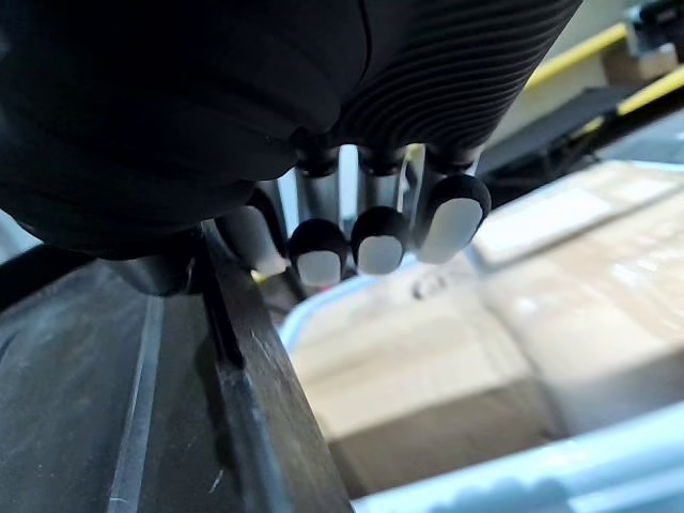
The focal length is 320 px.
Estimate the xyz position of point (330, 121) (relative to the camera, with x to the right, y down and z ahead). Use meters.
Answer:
(-0.001, -0.030, 0.065)

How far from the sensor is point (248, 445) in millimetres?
65

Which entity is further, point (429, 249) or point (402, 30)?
point (429, 249)

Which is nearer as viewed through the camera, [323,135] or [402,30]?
[402,30]

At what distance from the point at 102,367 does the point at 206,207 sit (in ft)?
0.288

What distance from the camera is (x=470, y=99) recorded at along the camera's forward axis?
0.070m

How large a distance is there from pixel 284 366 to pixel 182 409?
3.2 centimetres

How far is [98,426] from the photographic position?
0.094 m

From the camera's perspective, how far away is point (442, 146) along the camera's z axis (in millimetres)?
88

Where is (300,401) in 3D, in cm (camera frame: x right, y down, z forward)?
(-1.1, 4.0, 10.0)

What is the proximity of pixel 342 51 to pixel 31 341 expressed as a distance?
196 millimetres

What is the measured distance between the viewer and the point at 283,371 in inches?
3.87

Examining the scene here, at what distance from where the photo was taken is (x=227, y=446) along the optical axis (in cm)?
6.5

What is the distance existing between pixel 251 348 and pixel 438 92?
0.239 ft

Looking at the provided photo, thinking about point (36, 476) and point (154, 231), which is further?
point (36, 476)

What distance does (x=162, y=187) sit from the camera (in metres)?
0.055

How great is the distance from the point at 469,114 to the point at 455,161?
0.021m

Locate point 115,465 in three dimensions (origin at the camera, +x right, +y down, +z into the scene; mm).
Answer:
(-56, 49, 82)

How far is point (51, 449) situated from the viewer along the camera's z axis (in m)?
0.101

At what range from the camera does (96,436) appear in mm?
92
